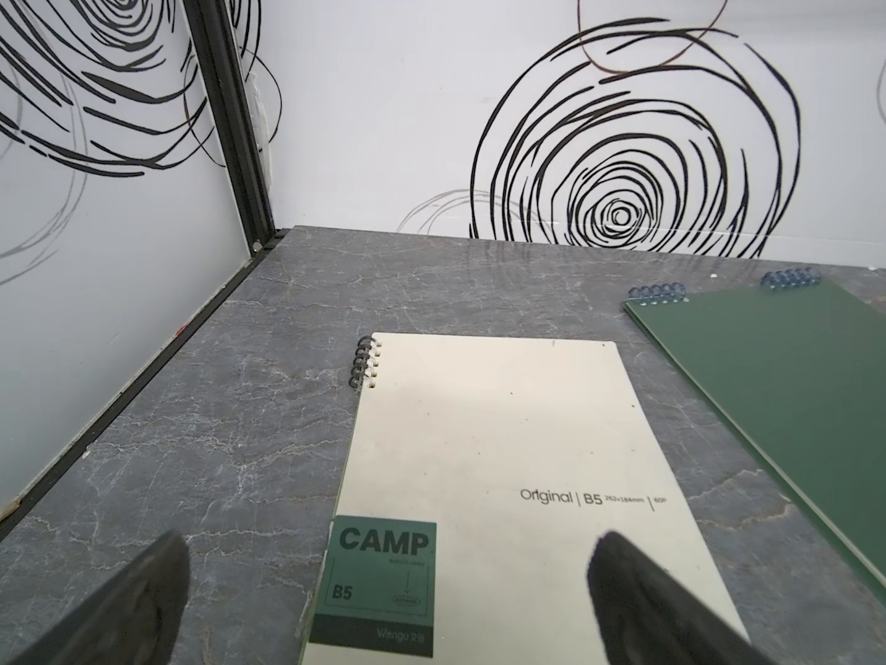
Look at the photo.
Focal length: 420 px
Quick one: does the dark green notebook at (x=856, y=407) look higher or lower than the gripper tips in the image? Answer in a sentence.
The dark green notebook at (x=856, y=407) is higher in the image.
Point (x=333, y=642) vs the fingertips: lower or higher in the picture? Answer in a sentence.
Point (x=333, y=642) is lower in the picture.
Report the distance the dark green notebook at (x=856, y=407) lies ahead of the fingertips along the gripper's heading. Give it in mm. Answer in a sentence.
Only counting the approach direction, the dark green notebook at (x=856, y=407) is forward of the fingertip plane by 148 millimeters.
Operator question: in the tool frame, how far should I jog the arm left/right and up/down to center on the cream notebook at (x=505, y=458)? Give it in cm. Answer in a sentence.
To line the gripper up with the cream notebook at (x=505, y=458) in its own frame, it should move 6.6 centimeters right and 9.6 centimeters down.
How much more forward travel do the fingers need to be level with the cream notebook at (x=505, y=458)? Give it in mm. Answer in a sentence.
For the fingertips to be even with the cream notebook at (x=505, y=458), the arm must advance 119 millimeters.
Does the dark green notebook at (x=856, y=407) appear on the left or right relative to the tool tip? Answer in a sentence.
To center on the dark green notebook at (x=856, y=407), the arm must translate right.
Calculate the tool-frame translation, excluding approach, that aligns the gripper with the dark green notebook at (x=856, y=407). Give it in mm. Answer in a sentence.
The in-plane displacement from the gripper axis to the dark green notebook at (x=856, y=407) amounts to 297 millimeters right and 84 millimeters down.
